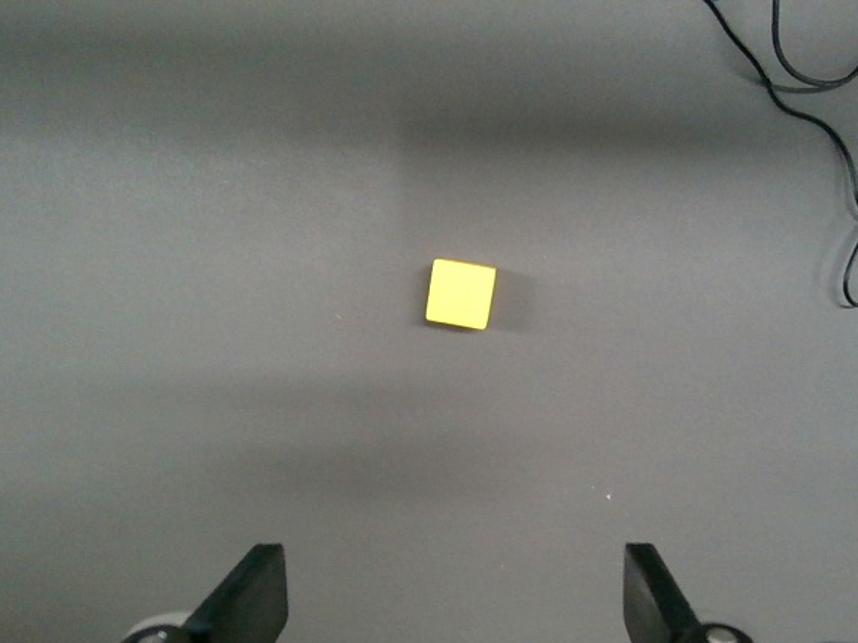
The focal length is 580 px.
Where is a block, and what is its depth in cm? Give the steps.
Location: (463, 287)
Opposite edges: (430, 289), (492, 299)
Size in pixels = √((492 − 430)² + (299 − 289)²) = 63 px
Real size ≈ 5.0 cm
Depth = focal length × real size / size in pixels = 580 × 5.0 / 63 = 46.0 cm
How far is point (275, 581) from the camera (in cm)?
14.6
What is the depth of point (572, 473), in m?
0.54
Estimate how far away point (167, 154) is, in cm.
50.5
